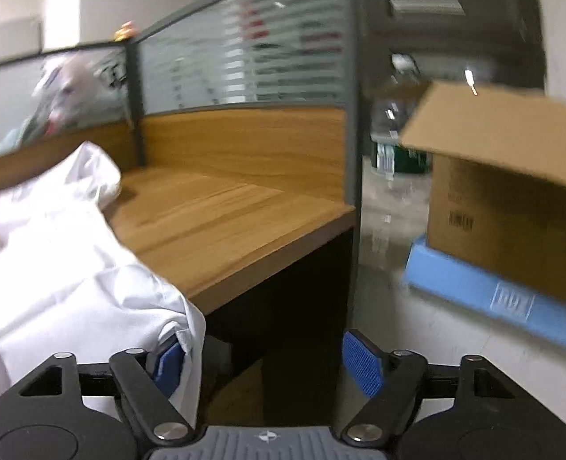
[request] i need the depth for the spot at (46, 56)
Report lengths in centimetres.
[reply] about 55.9 cm
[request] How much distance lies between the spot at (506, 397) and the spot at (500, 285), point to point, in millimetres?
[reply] about 378 mm
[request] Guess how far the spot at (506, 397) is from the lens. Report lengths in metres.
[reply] about 0.061 m
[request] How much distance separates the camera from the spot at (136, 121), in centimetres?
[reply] about 79.5 cm
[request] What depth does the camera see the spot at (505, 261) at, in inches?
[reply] about 13.8 in
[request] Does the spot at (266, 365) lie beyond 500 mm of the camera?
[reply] yes
